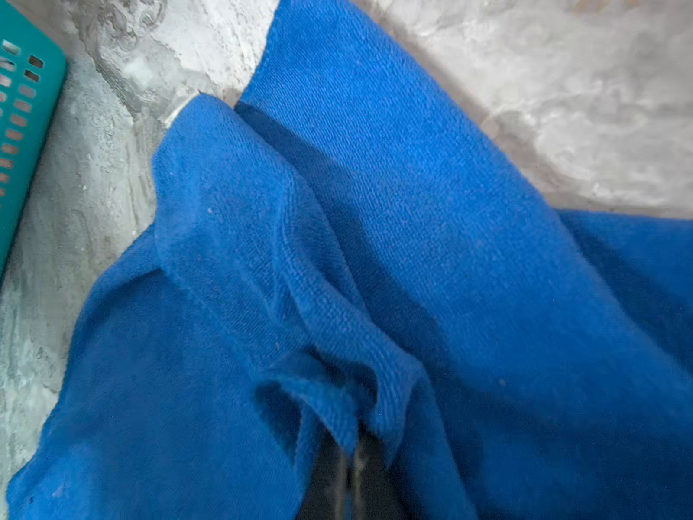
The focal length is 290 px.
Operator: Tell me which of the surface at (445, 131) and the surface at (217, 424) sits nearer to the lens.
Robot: the surface at (445, 131)
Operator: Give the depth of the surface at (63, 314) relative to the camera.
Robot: roughly 19.9 centimetres
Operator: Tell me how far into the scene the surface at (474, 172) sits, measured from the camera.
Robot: roughly 8.6 centimetres
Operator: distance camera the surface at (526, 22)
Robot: roughly 9.5 centimetres
